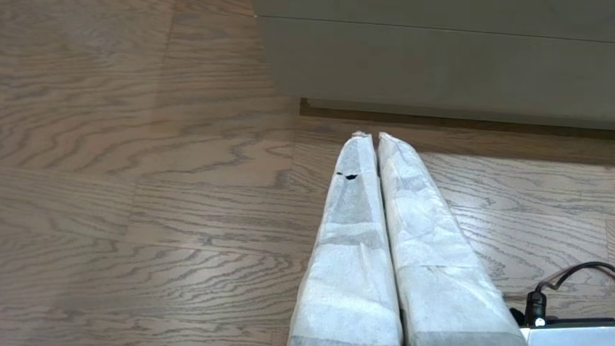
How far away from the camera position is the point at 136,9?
3.534 ft

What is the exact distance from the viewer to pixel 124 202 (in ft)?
3.106

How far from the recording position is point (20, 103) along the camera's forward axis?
102.2 centimetres

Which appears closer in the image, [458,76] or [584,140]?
[458,76]

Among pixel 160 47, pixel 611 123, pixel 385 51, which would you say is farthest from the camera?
pixel 160 47

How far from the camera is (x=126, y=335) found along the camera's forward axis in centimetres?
87.6

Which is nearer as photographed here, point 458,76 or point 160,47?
point 458,76

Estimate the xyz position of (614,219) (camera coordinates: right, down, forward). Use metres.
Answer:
(0.610, 0.092, 0.881)

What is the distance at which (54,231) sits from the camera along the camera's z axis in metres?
0.939

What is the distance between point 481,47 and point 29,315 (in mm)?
928

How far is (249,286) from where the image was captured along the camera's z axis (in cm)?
88.7

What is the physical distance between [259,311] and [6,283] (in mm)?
493

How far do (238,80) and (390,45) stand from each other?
435mm

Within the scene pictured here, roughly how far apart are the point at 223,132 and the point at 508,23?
59.8 centimetres

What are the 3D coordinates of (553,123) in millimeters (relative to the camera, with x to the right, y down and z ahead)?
(491, -99, 895)

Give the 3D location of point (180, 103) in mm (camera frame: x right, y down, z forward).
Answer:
(-270, -148, 1004)

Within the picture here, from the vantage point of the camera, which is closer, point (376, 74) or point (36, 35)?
point (376, 74)

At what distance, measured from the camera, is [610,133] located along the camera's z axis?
36.67 inches

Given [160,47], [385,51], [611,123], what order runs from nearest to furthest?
[385,51] → [611,123] → [160,47]

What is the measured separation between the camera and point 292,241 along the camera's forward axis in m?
0.908

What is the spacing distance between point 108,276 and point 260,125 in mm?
417

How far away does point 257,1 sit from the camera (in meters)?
0.599

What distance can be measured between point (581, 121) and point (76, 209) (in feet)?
3.285
